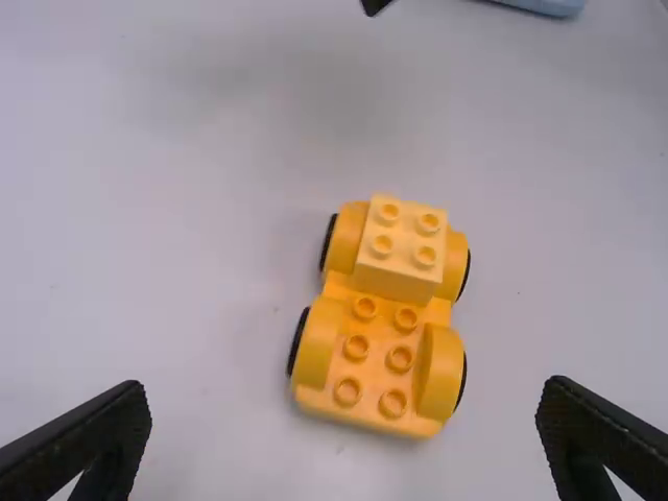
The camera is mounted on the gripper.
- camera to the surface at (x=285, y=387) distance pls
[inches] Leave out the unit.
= 6.1
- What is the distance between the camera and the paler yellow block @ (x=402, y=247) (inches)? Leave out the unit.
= 6.0
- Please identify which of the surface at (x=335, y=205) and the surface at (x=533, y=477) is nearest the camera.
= surface at (x=533, y=477)
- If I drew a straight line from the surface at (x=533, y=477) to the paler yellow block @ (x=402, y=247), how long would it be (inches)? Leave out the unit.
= 3.8
